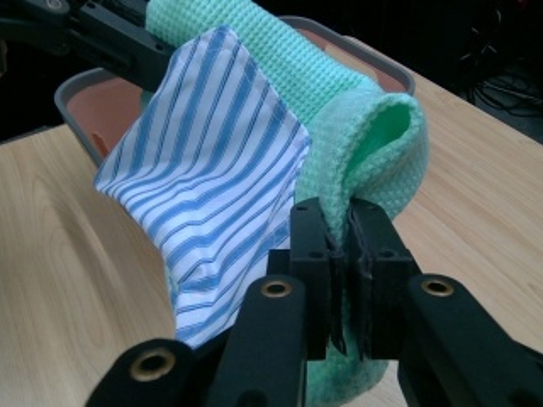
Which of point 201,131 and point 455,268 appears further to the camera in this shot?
point 455,268

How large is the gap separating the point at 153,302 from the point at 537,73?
6.093 ft

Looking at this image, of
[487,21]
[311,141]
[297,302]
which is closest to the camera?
[297,302]

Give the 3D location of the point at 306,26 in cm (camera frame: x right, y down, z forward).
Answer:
(4.0, -19.9, 40.9)

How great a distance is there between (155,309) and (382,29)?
4.952 feet

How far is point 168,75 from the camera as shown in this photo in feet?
0.467

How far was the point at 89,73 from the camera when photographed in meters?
0.330

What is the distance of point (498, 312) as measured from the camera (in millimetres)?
270

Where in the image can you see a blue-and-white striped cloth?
(206, 178)

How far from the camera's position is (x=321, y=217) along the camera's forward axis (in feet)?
0.298

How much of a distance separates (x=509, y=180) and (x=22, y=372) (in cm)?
44.6

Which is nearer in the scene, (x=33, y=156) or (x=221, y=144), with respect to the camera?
(x=221, y=144)

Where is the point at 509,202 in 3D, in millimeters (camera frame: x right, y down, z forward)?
(235, -1, 343)

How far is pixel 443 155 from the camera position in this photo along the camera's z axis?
0.390 metres

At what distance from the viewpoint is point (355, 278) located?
80 millimetres

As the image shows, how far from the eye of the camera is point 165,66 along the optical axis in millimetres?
144

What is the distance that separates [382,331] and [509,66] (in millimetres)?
2233

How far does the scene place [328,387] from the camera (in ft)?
0.289
